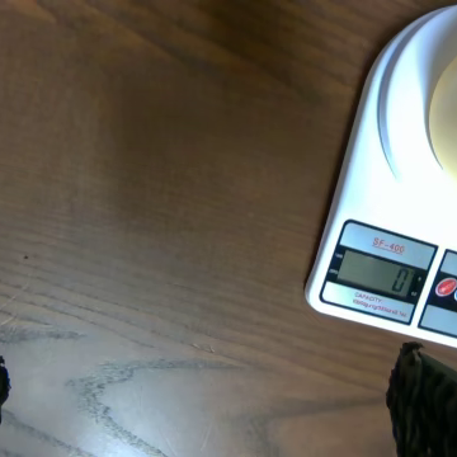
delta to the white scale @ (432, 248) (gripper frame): 0.149 m right, then 0.056 m down, then 0.162 m forward
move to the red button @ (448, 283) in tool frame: 0.163 m right, then 0.079 m down, then 0.156 m forward
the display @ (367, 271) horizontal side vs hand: right
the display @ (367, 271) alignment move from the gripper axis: 0.106 m right, then 0.067 m down
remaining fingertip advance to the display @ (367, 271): 0.153 m
